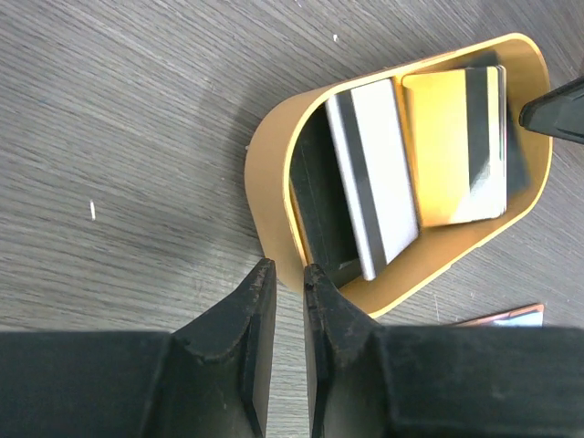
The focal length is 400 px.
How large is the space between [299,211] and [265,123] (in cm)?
4.0

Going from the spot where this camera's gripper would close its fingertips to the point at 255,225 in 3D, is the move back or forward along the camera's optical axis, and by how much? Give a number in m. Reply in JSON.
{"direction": "forward", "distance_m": 0.025}

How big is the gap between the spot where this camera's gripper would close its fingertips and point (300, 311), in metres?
0.07

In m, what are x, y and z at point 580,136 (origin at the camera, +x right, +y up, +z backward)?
(0.145, 0.041, -0.196)

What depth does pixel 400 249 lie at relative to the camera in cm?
20.3

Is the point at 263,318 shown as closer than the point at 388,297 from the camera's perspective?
Yes

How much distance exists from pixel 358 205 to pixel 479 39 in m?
0.16

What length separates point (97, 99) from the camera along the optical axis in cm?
14.4

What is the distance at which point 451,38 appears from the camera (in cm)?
24.0

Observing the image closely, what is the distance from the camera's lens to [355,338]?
0.247 feet

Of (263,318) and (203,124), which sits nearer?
(263,318)

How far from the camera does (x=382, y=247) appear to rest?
0.19 m

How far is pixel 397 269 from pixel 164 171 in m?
0.12

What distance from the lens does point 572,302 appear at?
38.8 centimetres

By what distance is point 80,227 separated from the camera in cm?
14.7

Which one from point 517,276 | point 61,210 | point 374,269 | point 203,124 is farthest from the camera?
point 517,276

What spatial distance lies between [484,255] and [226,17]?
0.24 metres

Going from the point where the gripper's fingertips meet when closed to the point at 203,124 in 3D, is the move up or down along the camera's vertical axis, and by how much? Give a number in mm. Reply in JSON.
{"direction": "up", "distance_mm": 59}

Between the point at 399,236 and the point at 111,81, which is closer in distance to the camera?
the point at 111,81

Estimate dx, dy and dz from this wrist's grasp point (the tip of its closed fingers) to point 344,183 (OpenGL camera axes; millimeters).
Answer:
(25, 34, -23)

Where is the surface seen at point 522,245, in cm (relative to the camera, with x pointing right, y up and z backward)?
(18.9, -2.2, -32.0)

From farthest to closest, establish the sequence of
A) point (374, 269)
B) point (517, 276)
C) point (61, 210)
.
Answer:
point (517, 276)
point (374, 269)
point (61, 210)

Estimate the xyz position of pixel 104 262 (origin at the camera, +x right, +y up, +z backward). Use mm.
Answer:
(-73, -17, -152)

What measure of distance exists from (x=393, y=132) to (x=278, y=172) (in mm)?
77

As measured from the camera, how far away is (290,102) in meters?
0.17

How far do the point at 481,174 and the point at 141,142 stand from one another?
6.66 inches

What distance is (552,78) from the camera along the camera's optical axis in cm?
30.9
